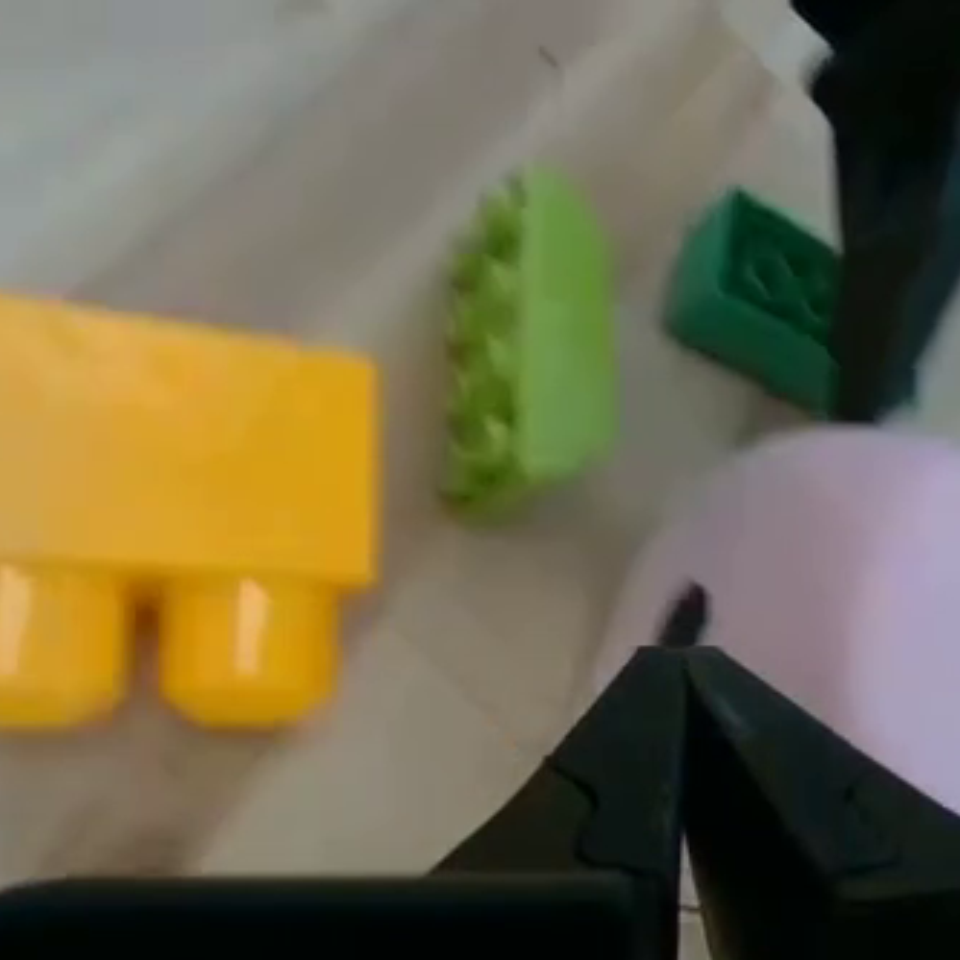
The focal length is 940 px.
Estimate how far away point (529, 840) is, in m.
0.063
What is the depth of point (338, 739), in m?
0.168
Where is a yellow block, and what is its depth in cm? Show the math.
Location: (139, 465)
Edge pixels: (111, 707), (159, 320)
Size in the image = √((159 − 111)² + (707 − 320)²) = 390 px
Physical size ≈ 5.8 cm
Distance from the camera = focal length × physical size / size in the image = 940 × 5.8 / 390 = 14.0 cm
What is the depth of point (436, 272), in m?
0.202
